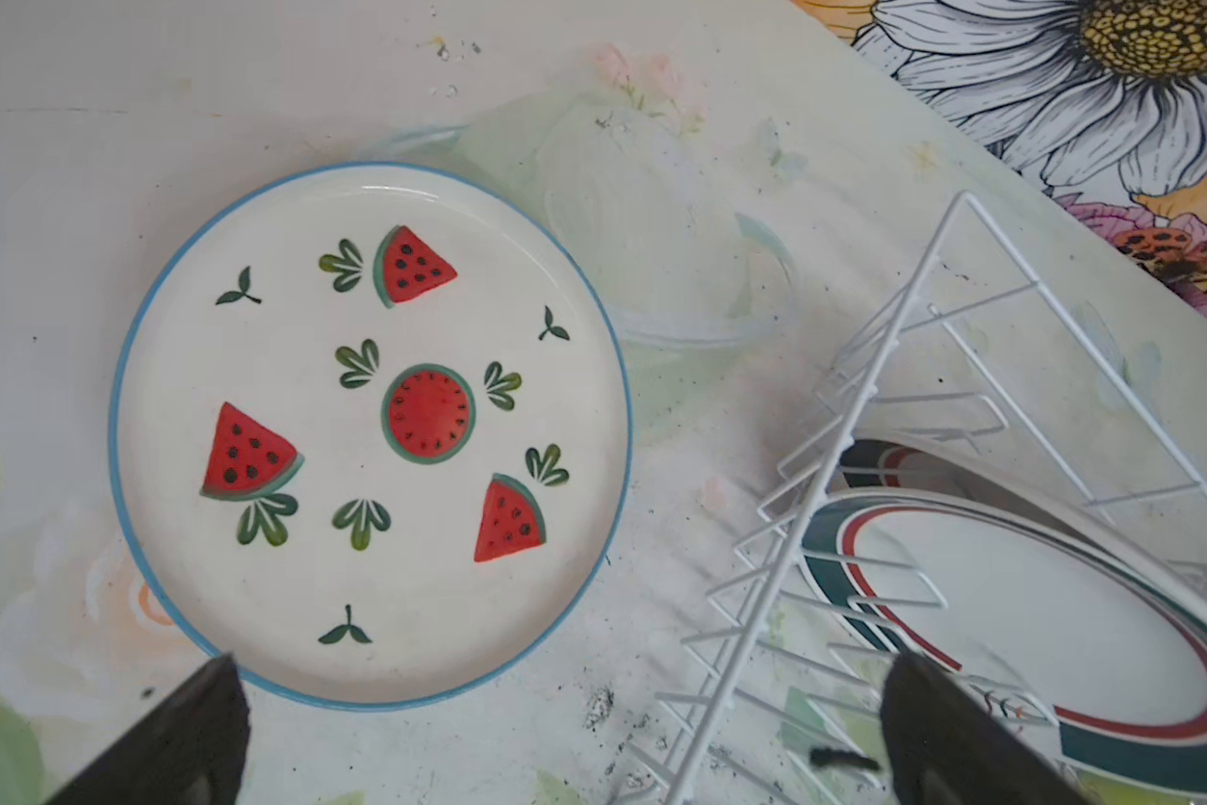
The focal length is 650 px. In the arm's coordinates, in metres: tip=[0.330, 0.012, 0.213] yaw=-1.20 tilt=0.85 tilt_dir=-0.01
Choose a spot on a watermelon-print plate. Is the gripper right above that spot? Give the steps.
Watermelon-print plate: pixel (371, 402)
Where the gripper would land: (382, 606)
Gap right in the picture ≈ -0.011 m
Gap up in the picture ≈ 0.075 m
Picture right, in the arm's axes = (cos(yaw), sin(yaw)) = (cos(-1.20), sin(-1.20)) = (0.362, -0.932)
Picture up, in the arm's axes = (-sin(yaw), cos(yaw)) = (0.932, 0.362)
Move = gap right × picture right + gap up × picture up = -0.011 × (0.362, -0.932) + 0.075 × (0.932, 0.362) = (0.066, 0.037) m
Goal = tip + move = (0.330, 0.012) + (0.066, 0.037) = (0.396, 0.049) m
Distance to move = √(0.066² + 0.037²) = 0.076 m
Lined up (within 0.02 m)? 0.076 ≥ 0.02, so no
